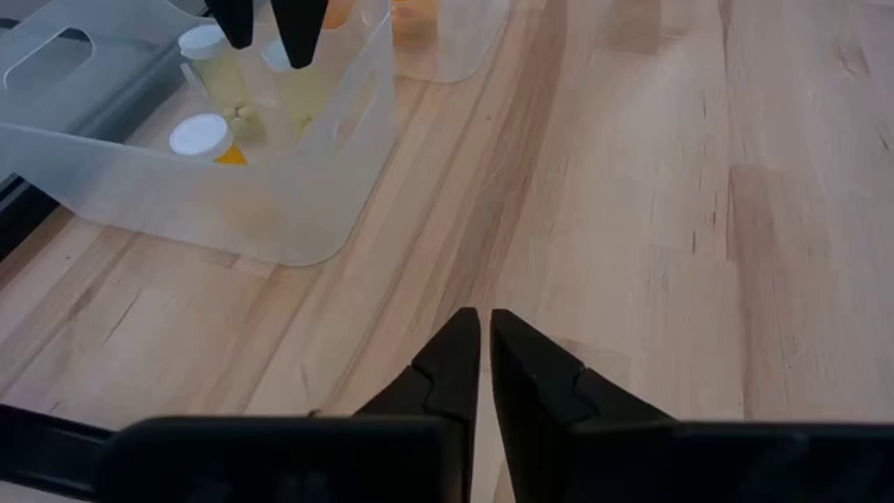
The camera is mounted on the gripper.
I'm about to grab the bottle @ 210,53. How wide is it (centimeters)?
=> approx. 2.2 cm
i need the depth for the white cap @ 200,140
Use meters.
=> approx. 0.201 m
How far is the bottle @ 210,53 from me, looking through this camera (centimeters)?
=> approx. 24.9 cm
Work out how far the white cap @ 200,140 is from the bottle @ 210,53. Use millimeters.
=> approx. 80 mm
